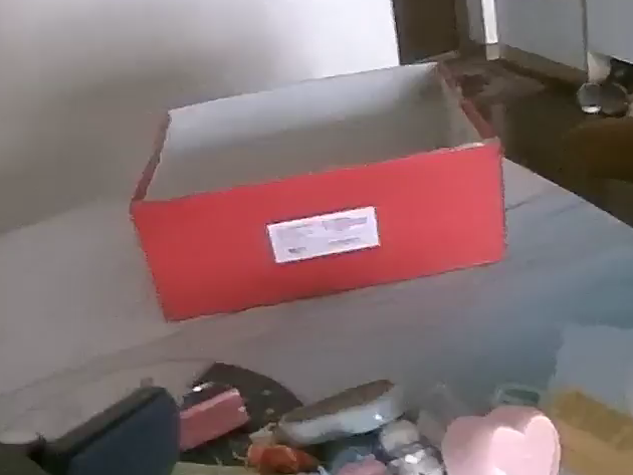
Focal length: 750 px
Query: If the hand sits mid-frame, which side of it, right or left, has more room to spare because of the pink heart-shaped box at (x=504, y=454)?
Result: Left
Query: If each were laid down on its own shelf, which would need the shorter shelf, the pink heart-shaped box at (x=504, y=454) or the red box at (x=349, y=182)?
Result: The pink heart-shaped box
